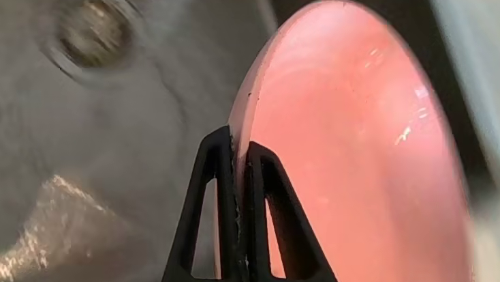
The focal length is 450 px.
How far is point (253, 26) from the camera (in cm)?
58.3
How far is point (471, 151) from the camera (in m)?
0.41
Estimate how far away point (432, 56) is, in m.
0.41
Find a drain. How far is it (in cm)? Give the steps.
Location: (95, 33)
Opposite edges: (57, 34), (130, 27)
Apparent size = sqrt((130 - 57)^2 + (34 - 27)^2) = 73 px
Physical size ≈ 8.3 cm
Distance from the camera = focal length * physical size / apparent size = 450 * 8.3 / 73 = 51.2 cm
